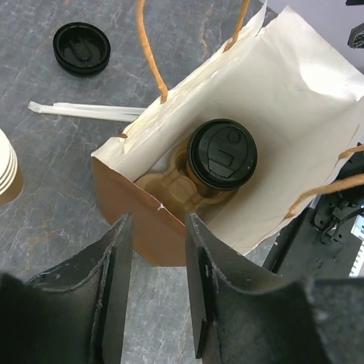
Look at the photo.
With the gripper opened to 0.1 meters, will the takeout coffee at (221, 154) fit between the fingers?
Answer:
Yes.
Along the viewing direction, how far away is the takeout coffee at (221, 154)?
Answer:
0.357 meters.
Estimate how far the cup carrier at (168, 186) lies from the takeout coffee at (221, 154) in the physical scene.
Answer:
0.098 meters.
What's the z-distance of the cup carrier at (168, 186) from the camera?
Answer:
0.422 meters.
